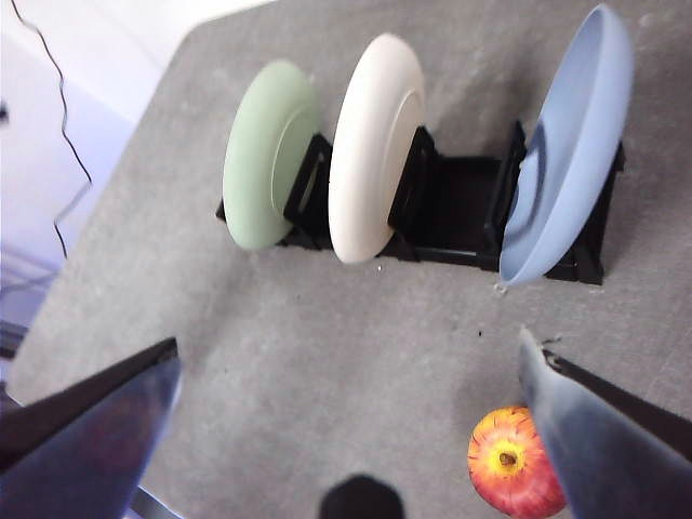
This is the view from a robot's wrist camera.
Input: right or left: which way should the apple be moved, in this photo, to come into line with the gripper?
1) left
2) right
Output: 1
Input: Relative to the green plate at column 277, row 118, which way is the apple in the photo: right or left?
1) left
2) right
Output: 2
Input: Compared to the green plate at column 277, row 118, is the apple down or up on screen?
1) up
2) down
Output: 2
